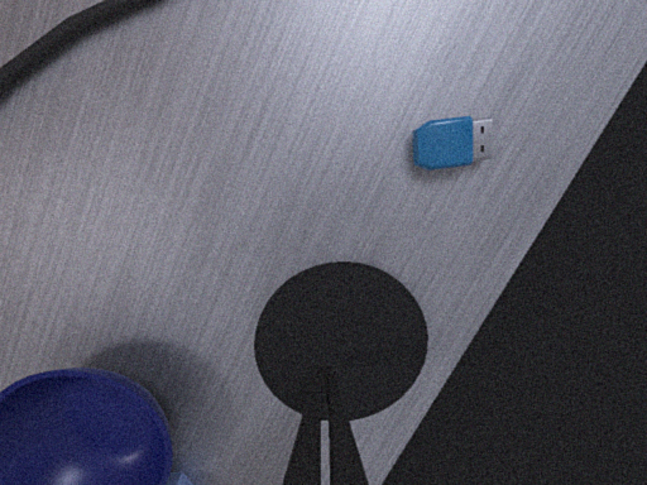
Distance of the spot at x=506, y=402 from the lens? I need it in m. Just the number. 1.143
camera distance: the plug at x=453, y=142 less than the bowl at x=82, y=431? yes
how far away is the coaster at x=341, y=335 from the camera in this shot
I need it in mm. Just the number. 155
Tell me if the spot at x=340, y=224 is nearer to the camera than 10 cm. no
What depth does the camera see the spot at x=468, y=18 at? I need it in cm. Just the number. 12.9
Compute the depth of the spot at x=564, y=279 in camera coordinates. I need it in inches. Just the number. 41.1
